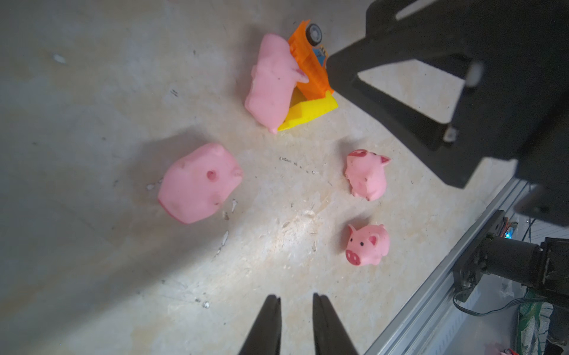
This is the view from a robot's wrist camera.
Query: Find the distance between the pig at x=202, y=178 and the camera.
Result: Around 10.0 centimetres
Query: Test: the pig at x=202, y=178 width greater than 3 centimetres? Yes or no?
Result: Yes
